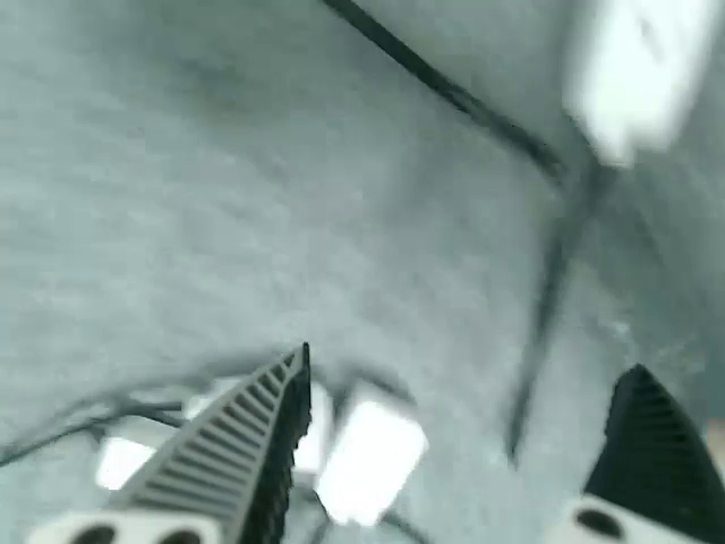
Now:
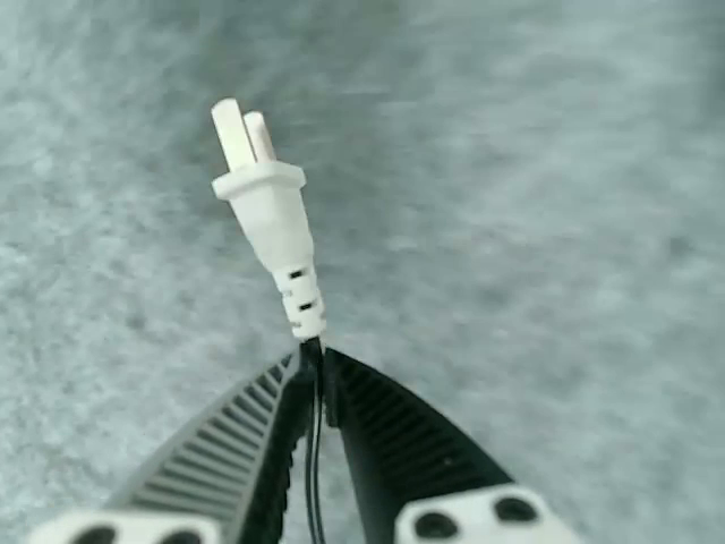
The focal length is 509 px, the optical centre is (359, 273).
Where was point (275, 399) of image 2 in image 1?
on the gripper
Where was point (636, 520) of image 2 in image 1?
out of view
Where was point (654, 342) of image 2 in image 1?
out of view
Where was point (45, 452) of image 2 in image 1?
[206, 76]
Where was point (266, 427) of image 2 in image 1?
on the gripper
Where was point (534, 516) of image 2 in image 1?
on the gripper
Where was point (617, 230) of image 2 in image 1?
out of view
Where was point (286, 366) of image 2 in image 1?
on the gripper
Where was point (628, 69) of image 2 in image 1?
out of view
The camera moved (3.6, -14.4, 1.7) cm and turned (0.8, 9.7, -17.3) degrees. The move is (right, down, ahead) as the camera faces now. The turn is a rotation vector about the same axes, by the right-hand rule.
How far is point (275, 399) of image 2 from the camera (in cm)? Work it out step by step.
In image 1: it moves with the camera, so can't triangulate
Depth by eye ≈ 10.4 cm
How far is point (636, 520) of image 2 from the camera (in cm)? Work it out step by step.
In image 1: out of view, so can't triangulate
Depth by eye ≈ 16.9 cm
